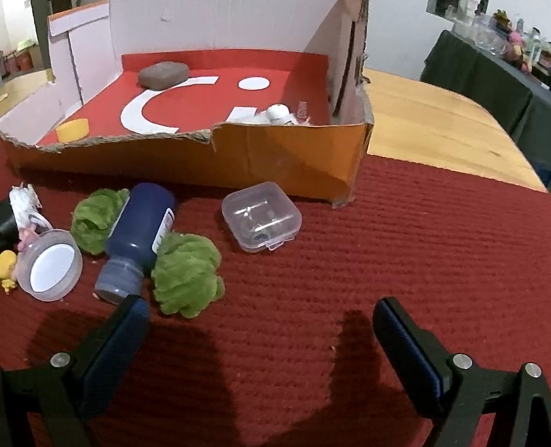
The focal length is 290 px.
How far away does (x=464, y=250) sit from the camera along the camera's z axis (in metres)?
0.148

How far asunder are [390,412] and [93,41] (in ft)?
1.269

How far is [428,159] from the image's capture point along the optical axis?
0.707 feet

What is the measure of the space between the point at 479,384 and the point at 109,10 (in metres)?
0.409

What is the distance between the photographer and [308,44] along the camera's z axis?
0.844 feet

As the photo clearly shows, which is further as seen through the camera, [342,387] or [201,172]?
[201,172]

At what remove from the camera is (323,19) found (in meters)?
0.234

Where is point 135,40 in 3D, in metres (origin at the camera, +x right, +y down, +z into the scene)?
(-0.155, -0.211, 0.251)

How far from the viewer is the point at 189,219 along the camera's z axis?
0.486 ft

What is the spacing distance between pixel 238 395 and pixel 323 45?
302 millimetres

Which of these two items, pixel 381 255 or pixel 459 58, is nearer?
pixel 381 255

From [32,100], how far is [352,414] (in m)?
0.311

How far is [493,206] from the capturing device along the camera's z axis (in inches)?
7.02

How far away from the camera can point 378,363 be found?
106 millimetres

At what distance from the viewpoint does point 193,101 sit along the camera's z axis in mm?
233

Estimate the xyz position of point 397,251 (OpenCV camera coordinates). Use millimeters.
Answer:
(65, 15, 144)

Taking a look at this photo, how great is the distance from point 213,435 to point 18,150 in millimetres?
209

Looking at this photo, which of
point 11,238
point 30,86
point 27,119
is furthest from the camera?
point 30,86

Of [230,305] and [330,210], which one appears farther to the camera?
[330,210]

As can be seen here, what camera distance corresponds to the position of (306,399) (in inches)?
3.75

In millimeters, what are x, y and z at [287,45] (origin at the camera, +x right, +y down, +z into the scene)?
(16, -186, 260)

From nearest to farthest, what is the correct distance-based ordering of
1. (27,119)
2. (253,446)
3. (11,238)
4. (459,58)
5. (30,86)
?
(253,446), (11,238), (27,119), (30,86), (459,58)

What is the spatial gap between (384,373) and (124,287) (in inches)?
4.41
